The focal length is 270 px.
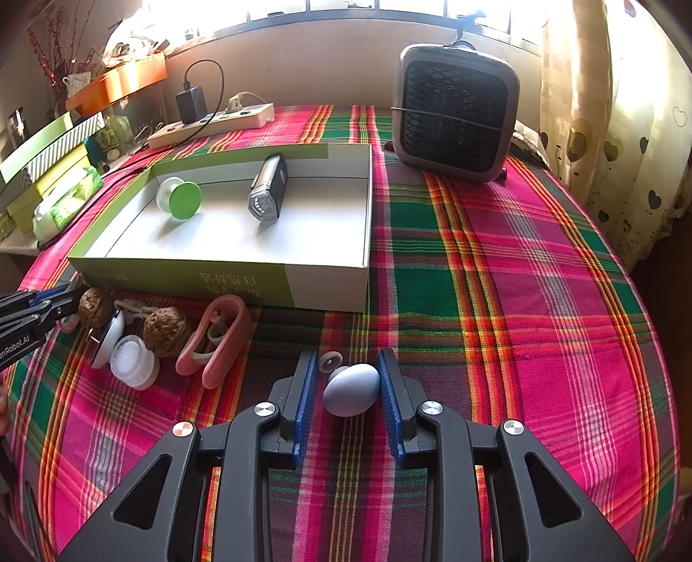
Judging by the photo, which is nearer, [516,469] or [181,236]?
[516,469]

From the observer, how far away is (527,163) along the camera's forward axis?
30.7 centimetres

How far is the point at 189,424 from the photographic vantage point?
2.56 inches

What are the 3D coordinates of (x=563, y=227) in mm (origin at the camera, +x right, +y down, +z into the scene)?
(217, -55, 205)

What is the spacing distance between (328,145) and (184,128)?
0.347m

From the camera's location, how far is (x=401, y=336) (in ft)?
0.451

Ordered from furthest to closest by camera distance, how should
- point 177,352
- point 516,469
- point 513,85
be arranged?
1. point 513,85
2. point 177,352
3. point 516,469

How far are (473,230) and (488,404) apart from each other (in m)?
0.134

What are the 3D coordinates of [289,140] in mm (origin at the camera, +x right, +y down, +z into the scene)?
(-74, -184, 321)

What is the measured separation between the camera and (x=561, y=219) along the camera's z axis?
0.214 m

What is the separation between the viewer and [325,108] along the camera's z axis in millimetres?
433

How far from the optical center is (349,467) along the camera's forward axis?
9.6cm

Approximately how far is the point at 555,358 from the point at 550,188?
252 mm

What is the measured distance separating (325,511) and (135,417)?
0.363ft

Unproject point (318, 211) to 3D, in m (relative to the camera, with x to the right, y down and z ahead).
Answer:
(-0.021, -0.053, 0.205)

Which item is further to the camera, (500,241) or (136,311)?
(500,241)

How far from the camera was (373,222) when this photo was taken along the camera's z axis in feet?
0.650

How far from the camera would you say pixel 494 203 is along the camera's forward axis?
0.223 m

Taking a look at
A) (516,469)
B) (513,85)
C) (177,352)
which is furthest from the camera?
(513,85)

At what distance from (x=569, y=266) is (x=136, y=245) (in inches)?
14.71

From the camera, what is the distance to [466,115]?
191mm

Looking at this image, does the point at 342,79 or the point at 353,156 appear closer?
the point at 353,156

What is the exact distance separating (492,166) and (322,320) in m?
0.208
